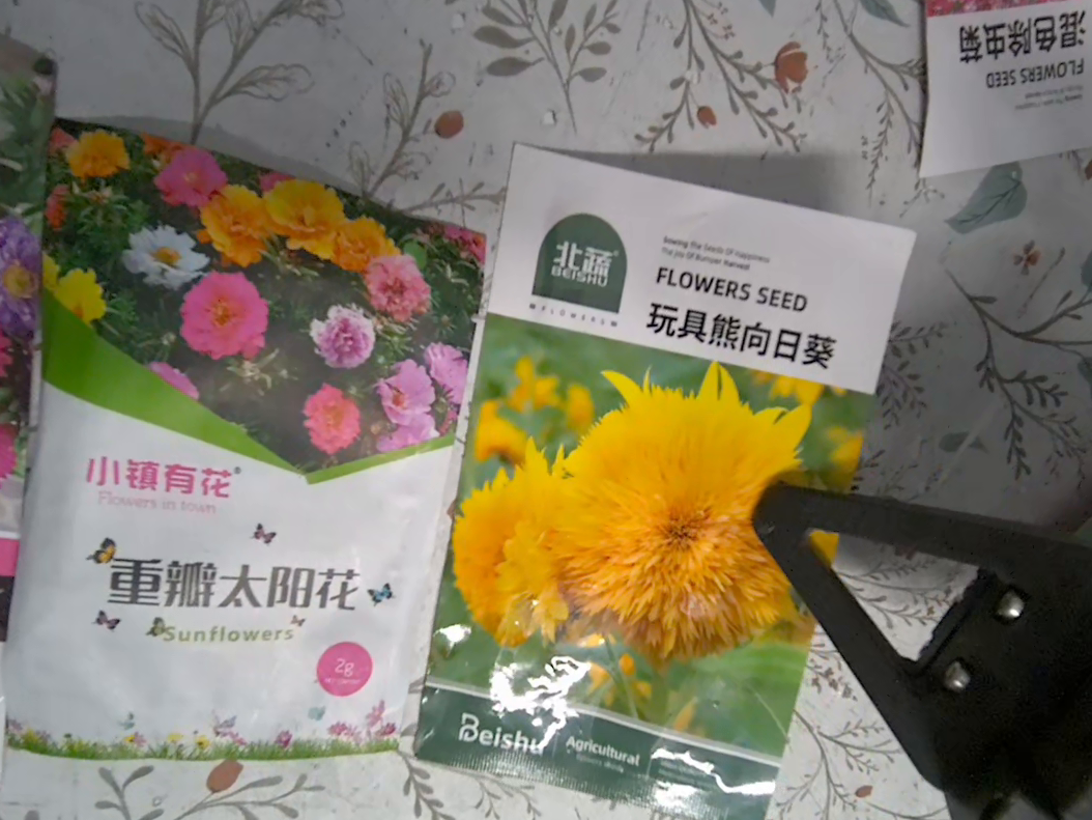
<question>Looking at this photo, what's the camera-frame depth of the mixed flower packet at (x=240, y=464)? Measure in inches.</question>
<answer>7.3 inches</answer>
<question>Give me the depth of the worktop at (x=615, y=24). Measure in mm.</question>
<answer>189 millimetres</answer>
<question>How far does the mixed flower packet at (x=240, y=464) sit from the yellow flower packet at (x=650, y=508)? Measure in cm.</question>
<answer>11.4 centimetres</answer>
